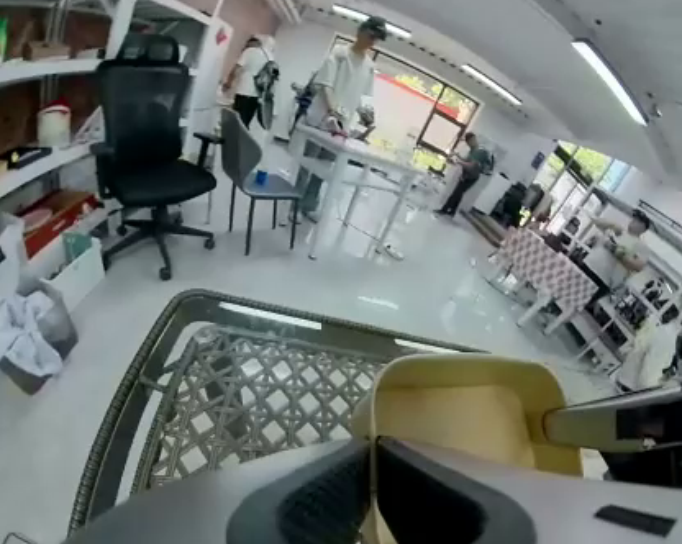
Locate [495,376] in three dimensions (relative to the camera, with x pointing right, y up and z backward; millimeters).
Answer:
(104, -67, -136)

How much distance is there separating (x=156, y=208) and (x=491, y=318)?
252.3 cm

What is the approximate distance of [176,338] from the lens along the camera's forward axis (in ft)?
0.926

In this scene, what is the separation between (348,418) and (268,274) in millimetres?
1273

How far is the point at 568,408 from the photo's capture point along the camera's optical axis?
110 millimetres

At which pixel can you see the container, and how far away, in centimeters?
(464, 413), 12.9 centimeters

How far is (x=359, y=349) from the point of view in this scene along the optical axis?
0.366 meters

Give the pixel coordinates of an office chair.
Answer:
(153, 167)

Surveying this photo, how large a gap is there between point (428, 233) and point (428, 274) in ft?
3.847

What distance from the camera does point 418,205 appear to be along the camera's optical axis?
4.267m

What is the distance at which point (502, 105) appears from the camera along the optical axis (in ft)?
13.990

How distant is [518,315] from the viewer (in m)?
2.153

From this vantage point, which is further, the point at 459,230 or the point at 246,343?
the point at 459,230

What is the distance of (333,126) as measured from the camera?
1.739 meters

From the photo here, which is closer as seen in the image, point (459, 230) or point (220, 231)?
point (220, 231)

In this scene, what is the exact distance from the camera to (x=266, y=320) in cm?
35.3

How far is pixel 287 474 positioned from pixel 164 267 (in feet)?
4.658

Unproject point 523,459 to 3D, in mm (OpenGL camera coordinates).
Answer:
(132, -132, -117)

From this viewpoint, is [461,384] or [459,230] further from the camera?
[459,230]
